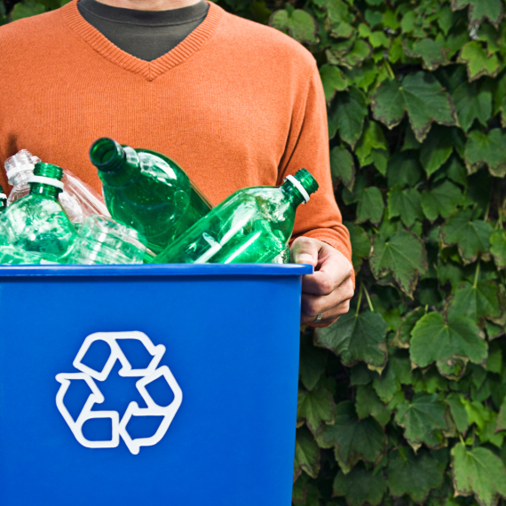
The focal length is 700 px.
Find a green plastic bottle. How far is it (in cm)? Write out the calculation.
Pixel: (244, 225)
Endpoints: (159, 263), (317, 188)
Apparent size = √((317 - 159)² + (263 - 188)²) = 175 px
Real size ≈ 18.5 cm
Depth = focal length × real size / apparent size = 700 × 18.5 / 175 = 74.0 cm
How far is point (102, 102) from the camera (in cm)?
104.5
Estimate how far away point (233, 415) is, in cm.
68.5
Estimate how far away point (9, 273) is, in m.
0.64
